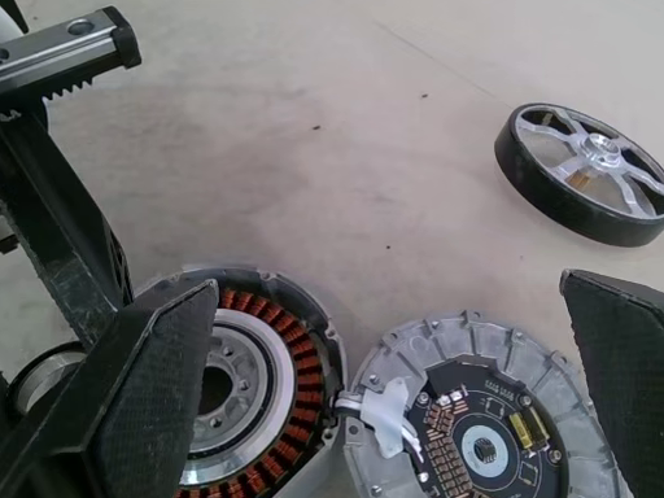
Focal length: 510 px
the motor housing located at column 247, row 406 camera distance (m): 0.140
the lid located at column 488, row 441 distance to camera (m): 0.135
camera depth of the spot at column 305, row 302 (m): 0.167
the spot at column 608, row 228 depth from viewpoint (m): 0.206
